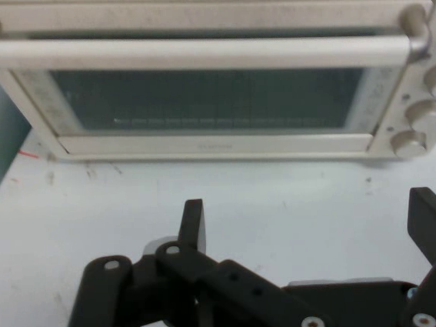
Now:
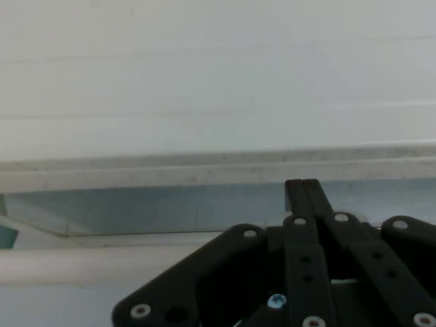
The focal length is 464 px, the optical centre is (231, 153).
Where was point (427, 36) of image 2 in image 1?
out of view
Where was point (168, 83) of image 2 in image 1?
out of view
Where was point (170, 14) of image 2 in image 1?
out of view
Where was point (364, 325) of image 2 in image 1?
on the gripper
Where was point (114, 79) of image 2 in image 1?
out of view
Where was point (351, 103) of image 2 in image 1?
out of view
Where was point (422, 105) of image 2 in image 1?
out of view
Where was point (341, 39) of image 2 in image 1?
out of view
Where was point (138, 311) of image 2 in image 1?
on the gripper
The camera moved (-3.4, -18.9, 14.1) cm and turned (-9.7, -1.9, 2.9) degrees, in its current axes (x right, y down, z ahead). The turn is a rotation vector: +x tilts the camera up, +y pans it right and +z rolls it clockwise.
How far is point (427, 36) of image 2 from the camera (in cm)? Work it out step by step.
Same point in image 1: out of view, so can't triangulate
Depth ≈ 20.9 cm
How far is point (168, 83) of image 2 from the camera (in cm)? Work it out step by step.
Same point in image 1: out of view, so can't triangulate
Depth ≈ 21.2 cm
